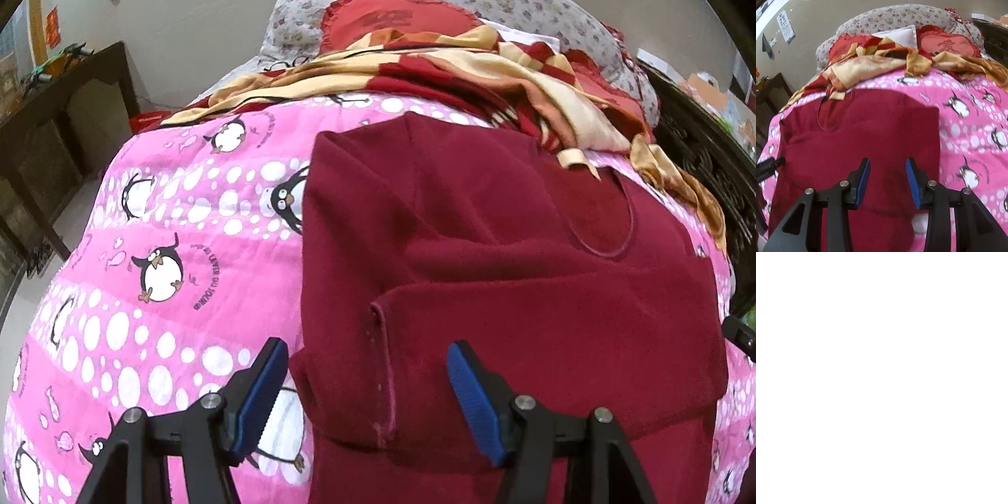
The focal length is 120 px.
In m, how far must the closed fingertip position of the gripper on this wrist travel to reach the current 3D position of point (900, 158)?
0.035

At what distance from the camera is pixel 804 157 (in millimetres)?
215

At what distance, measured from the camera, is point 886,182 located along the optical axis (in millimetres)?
147

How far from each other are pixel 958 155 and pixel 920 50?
0.299 metres

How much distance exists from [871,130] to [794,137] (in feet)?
0.724

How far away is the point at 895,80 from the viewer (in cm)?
26.3

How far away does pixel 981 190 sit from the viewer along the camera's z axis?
0.117m

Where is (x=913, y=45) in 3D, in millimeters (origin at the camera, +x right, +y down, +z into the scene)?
(180, -480, 575)

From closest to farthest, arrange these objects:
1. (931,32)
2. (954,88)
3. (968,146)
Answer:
(968,146) < (954,88) < (931,32)

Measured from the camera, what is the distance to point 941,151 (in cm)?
16.6

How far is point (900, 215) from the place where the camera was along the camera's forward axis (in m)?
0.125

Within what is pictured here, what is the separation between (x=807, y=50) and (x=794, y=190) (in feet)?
4.842

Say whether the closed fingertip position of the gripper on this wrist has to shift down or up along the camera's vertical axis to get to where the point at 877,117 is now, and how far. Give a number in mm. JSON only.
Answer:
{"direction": "up", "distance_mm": 55}

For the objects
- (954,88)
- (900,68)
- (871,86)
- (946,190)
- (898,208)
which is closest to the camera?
(946,190)

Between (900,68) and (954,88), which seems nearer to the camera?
(954,88)

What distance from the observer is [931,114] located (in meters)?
0.170

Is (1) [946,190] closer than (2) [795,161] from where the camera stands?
Yes

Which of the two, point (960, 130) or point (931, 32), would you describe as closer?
point (960, 130)

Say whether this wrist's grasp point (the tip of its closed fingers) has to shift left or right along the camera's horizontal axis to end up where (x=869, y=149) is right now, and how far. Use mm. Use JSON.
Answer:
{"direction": "left", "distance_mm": 27}

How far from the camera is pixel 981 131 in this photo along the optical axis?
163mm

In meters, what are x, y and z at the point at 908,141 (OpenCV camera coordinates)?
(0.037, 0.021, 0.165)

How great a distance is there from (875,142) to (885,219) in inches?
4.53

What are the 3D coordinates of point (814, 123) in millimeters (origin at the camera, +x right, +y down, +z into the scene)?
(-163, -8, 255)

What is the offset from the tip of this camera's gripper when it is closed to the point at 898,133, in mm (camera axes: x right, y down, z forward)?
(15, -30, 46)

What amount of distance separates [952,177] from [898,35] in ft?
2.407

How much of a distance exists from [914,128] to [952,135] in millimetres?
76

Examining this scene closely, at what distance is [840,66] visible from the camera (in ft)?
0.991
